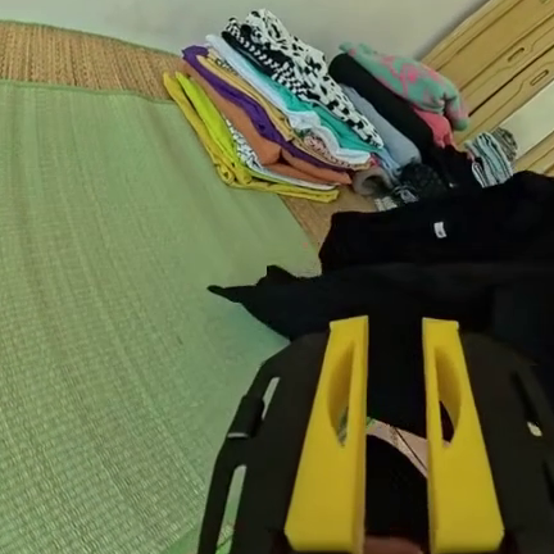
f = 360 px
### Tell me how far into the scene the spot at pixel (x=316, y=198) sits, measured from the camera. Roughly is fine.
88 centimeters

### What's the z-distance of the spot at pixel (x=251, y=536) from the camera? Roughly is fine.
6 centimeters

### Which is closer to the camera if you compare the spot at pixel (x=204, y=478) and the spot at pixel (x=527, y=464)?
the spot at pixel (x=527, y=464)

### How far does the camera sit from the spot at pixel (x=267, y=193)? Roughly is fine.
78 centimeters

### What distance is the spot at pixel (x=221, y=57) from the camera at? Roughly is fine.
75 centimeters

